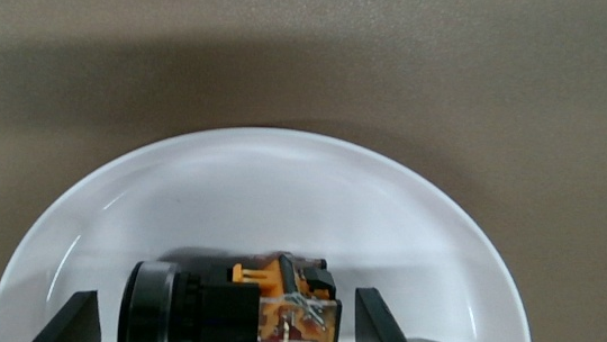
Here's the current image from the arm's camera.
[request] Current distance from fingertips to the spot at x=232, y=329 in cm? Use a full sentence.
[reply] From the fingertips, the distance to the spot at x=232, y=329 comes to 3.3 cm.
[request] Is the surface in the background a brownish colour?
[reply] Yes, the background surface is brownish.
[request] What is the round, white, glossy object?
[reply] It is a white plate or shallow dish.
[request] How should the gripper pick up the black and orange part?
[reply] Close the jaws gently around its solid black body, and avoid squeezing the clear section.
